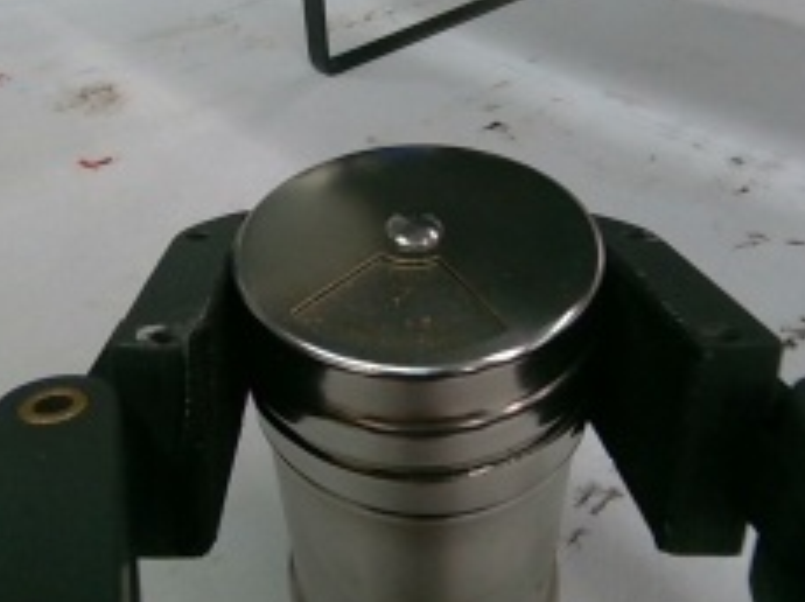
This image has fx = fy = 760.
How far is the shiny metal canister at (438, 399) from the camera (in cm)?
8.0
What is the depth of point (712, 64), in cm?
29.0
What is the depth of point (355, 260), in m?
0.08
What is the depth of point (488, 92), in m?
0.28
